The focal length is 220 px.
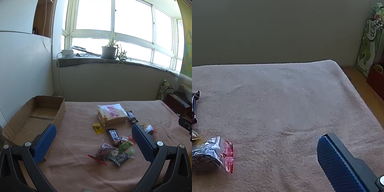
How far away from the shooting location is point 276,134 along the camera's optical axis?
314 mm

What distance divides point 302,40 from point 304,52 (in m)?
0.056

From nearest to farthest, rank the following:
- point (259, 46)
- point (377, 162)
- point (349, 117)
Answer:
point (377, 162), point (349, 117), point (259, 46)

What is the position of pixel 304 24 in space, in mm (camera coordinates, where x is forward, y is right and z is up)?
(843, 76, 276)

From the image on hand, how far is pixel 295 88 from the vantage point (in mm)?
410

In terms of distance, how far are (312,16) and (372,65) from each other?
34.0 centimetres

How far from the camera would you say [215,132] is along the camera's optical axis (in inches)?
11.78

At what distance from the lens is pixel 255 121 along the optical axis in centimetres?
33.2

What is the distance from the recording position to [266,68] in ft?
1.486

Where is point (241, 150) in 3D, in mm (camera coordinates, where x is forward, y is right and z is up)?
(283, -59, -73)

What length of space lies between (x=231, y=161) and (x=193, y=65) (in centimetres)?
65.5

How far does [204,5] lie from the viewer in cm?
68.3

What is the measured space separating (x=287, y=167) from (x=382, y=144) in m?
0.149

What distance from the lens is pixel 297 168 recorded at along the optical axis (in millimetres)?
272

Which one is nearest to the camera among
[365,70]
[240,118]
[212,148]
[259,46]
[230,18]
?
[212,148]

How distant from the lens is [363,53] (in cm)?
97.6

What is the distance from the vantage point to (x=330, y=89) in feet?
1.378

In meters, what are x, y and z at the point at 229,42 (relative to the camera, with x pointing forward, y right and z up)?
(0.792, -0.219, 0.201)

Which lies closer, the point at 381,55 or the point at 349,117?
the point at 349,117

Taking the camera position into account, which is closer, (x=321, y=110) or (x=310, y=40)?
(x=321, y=110)

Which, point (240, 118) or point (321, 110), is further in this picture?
point (321, 110)

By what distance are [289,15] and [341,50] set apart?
0.311 meters

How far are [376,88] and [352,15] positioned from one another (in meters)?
0.321
